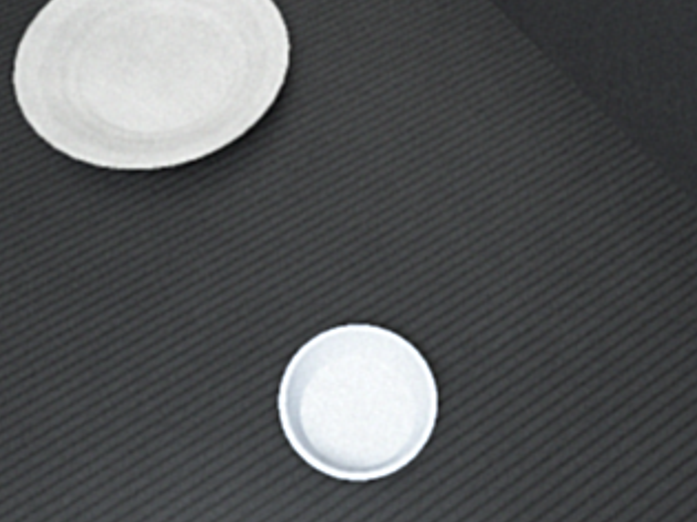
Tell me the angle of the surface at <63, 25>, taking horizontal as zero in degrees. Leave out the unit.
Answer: 23
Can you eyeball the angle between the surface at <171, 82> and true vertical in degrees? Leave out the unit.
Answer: 90
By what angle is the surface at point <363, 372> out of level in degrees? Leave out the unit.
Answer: 0
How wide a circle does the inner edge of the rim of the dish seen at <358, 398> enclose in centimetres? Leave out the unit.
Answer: 9.3
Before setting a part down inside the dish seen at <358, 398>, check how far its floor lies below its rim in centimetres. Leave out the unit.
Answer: 2.8
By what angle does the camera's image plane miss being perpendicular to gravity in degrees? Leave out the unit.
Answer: 26
